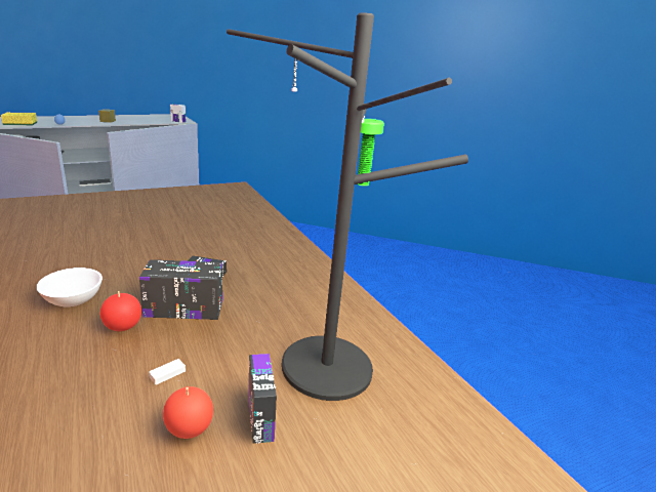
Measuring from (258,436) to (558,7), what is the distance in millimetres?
2629

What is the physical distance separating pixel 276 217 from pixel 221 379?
2.160 feet

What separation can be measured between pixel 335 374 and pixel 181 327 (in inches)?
10.79

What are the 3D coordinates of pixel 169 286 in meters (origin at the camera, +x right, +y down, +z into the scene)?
(-0.265, 0.068, 0.718)

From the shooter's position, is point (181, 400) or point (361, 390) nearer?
point (181, 400)

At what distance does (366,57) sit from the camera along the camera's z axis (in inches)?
19.11

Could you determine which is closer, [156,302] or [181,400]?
[181,400]

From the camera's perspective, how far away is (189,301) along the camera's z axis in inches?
28.90

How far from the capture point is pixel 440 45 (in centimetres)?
253.2

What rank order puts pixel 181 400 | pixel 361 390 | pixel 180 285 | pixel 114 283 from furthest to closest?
pixel 114 283
pixel 180 285
pixel 361 390
pixel 181 400

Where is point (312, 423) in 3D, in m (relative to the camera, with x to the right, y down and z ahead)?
(-0.022, 0.229, 0.570)

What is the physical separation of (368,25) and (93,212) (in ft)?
3.159

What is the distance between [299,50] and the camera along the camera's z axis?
0.426 meters

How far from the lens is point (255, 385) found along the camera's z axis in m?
0.516

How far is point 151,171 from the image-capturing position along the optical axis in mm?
1953

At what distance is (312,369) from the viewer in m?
0.644

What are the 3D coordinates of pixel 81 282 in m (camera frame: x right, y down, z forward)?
(-0.464, 0.069, 0.794)

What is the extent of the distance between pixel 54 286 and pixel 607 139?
8.977ft

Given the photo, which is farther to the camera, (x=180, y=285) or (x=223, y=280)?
(x=223, y=280)

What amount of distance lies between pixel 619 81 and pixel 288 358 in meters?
2.547

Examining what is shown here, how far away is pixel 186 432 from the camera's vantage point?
1.643ft

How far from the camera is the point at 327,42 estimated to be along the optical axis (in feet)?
8.723

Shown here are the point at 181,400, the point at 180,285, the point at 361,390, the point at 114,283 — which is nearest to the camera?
the point at 181,400
